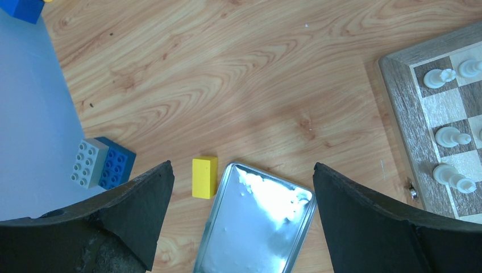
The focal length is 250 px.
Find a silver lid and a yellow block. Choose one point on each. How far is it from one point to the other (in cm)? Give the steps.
Silver lid: at (256, 222), depth ≈ 31.8 cm
Yellow block: at (205, 176), depth ≈ 30.6 cm
Difference in the image plane ≈ 8.8 cm
Depth difference = 31.8 - 30.6 = 1.2 cm
Total distance = sqrt(difference in the image plane^2 + depth difference^2) = sqrt(8.8^2 + 1.2^2) = 8.9 cm
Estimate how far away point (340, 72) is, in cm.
27.6
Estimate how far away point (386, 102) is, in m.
0.257
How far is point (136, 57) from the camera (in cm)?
34.2
